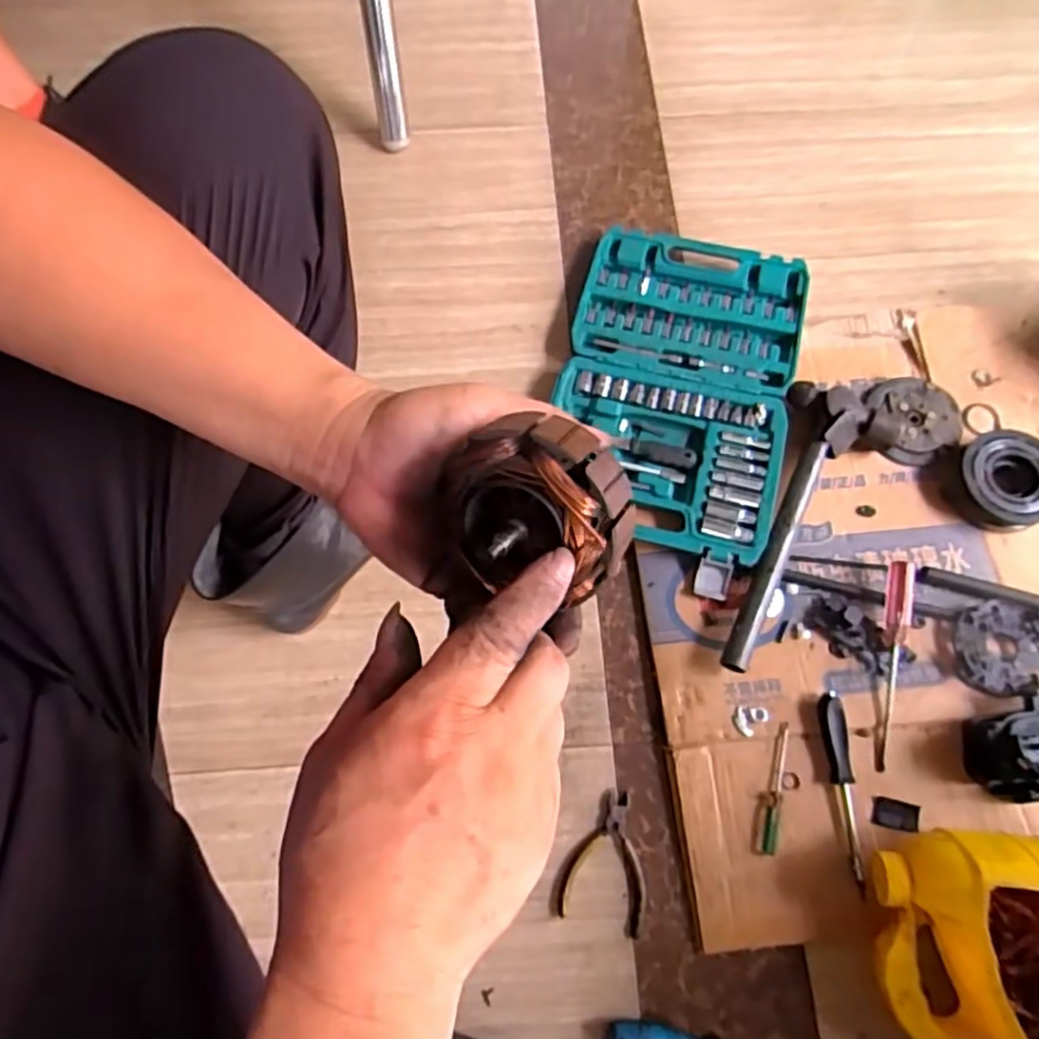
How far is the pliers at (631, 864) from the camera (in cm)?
64.9
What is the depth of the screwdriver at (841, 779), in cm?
64.2
